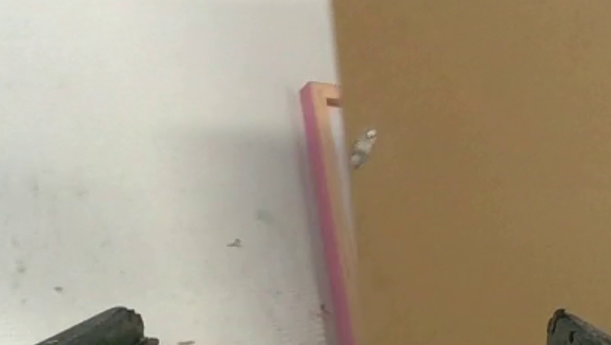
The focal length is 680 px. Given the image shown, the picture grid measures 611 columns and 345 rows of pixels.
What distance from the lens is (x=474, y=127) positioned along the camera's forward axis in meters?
0.368

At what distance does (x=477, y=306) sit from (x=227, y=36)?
0.366m

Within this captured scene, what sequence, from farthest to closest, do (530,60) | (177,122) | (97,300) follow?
(177,122) > (97,300) > (530,60)

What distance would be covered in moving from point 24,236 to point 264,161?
20.6cm

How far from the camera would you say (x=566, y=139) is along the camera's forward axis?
1.196 feet

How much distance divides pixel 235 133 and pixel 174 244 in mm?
118

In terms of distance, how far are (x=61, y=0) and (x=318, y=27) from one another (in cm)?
24.0

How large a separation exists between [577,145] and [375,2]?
135mm

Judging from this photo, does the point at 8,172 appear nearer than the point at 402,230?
No

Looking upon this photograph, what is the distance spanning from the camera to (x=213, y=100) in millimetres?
598

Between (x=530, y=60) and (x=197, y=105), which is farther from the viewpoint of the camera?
(x=197, y=105)

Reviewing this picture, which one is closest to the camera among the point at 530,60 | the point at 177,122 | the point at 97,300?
the point at 530,60

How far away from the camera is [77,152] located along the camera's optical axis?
0.521m

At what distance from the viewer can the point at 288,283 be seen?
1.858 feet

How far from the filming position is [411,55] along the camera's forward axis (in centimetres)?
37.0

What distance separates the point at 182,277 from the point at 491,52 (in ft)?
0.948

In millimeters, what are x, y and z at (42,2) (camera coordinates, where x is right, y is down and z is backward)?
(-199, -129, -554)

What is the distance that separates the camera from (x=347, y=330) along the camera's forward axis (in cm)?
56.8

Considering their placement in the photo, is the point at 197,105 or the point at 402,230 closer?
the point at 402,230

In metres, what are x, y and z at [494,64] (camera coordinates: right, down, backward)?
(0.103, -0.058, -0.367)

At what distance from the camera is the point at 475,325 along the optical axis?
37.0 cm

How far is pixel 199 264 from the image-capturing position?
534 millimetres

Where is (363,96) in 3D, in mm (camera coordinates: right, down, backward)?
(32, -41, -372)
